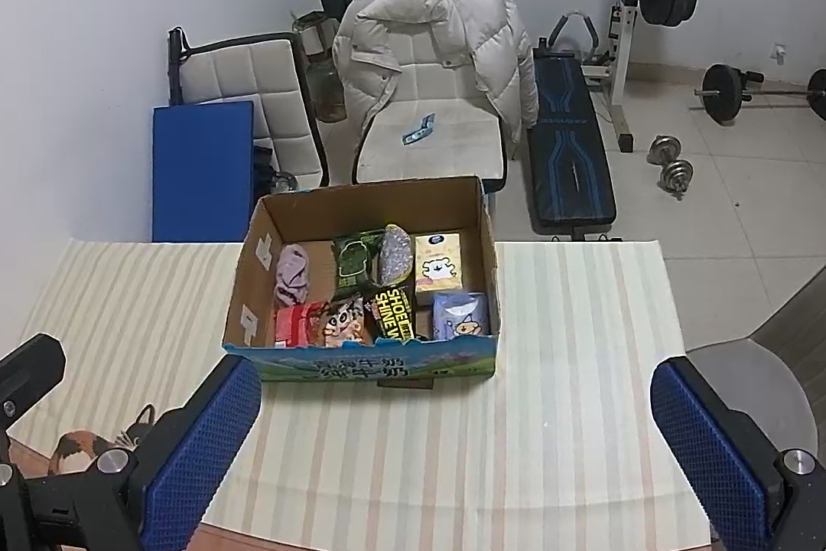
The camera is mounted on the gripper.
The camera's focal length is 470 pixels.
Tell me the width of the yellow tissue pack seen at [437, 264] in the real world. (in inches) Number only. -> 2.4
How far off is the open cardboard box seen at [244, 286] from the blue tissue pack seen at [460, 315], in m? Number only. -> 0.288
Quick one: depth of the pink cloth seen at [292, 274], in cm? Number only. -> 62.8
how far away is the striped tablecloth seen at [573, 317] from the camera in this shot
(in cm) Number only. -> 61.8
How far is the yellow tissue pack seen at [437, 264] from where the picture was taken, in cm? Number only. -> 62.0
